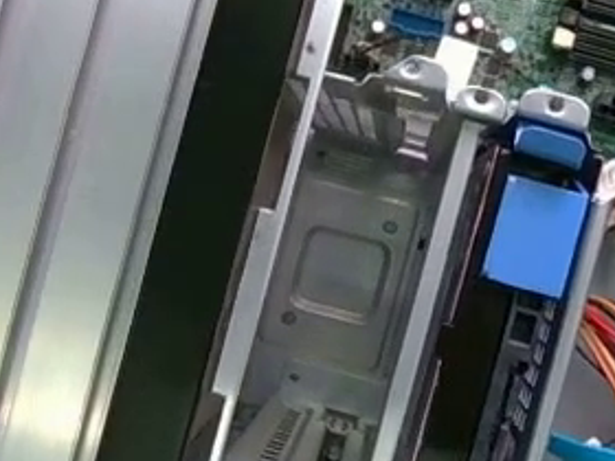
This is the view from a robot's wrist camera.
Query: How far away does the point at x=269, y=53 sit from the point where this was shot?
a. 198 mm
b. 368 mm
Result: a
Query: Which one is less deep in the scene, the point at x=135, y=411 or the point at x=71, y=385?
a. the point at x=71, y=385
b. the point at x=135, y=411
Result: b
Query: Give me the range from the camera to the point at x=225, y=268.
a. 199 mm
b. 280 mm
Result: a
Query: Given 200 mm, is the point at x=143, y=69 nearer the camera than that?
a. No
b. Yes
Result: a
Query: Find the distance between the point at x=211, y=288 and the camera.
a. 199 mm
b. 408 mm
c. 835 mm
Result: a
